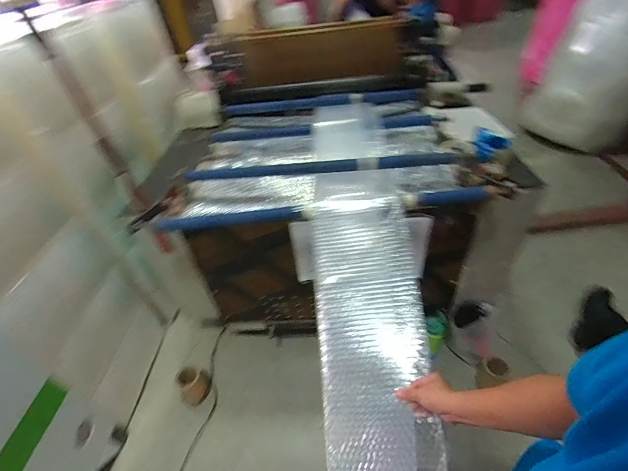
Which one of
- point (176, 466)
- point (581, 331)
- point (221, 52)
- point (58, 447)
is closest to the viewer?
point (58, 447)

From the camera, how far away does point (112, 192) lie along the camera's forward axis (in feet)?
3.994

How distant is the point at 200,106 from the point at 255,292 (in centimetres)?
88.4

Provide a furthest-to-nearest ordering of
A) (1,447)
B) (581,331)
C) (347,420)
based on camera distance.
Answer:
1. (581,331)
2. (1,447)
3. (347,420)

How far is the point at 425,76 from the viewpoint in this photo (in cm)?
164.2

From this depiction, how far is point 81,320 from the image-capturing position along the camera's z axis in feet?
3.868

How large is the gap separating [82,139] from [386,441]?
48.87 inches

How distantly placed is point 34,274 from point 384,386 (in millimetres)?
1138

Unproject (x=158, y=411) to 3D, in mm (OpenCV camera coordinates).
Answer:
(-613, 695, 1306)

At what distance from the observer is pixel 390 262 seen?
2.458ft

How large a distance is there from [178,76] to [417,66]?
51.03 inches

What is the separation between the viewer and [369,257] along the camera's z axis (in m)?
0.767

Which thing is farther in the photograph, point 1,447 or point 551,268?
point 551,268

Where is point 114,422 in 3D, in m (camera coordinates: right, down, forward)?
(-0.740, 0.696, 1.229)

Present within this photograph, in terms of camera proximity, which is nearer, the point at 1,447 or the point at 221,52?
the point at 1,447

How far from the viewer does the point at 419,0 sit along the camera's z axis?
1.848 m

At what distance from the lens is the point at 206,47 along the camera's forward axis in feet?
5.242

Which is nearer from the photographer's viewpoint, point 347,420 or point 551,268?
point 347,420

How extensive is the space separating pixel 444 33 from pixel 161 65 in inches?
75.44

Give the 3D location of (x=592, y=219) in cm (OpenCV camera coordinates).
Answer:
(167.0, -9.6, 198.5)

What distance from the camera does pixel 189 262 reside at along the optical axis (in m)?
1.186

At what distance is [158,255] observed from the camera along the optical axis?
1.187m

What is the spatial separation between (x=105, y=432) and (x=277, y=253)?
2.944 ft
